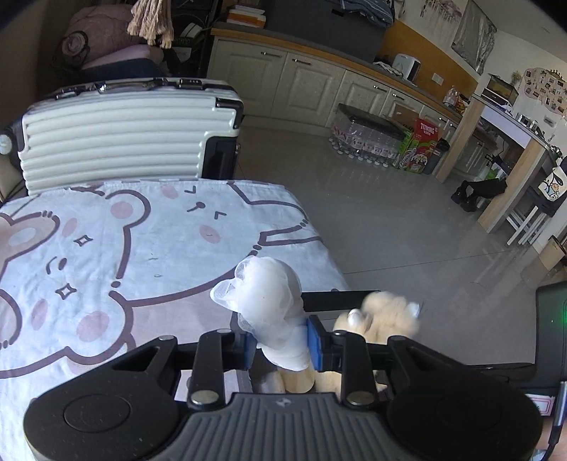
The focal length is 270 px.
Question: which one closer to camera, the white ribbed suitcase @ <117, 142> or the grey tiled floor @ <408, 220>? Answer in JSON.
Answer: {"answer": "white ribbed suitcase"}

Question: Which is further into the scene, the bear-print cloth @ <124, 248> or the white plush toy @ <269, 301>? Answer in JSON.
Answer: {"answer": "bear-print cloth"}

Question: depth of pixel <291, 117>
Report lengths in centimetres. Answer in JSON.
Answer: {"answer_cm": 130.2}

